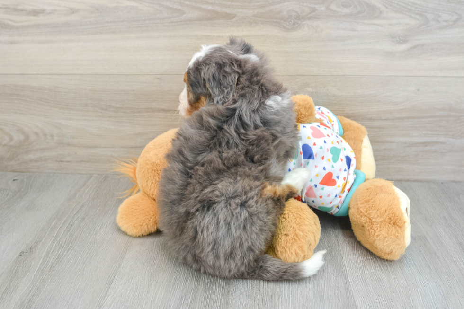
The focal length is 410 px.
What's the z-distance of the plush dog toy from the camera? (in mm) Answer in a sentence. From the viewpoint of this photo, the plush dog toy is 536 mm away.
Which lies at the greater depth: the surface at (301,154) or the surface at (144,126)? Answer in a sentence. Measured from the camera, the farther of the surface at (301,154) and the surface at (144,126) is the surface at (144,126).
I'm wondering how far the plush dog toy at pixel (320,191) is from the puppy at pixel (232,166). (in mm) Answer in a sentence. distance from the puppy at pixel (232,166) to the plush dog toy at pixel (320,191) is roughly 131 mm
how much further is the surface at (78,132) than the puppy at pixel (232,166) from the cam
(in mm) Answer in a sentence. The range offset of the surface at (78,132) beyond the puppy at pixel (232,166) is 222 mm.
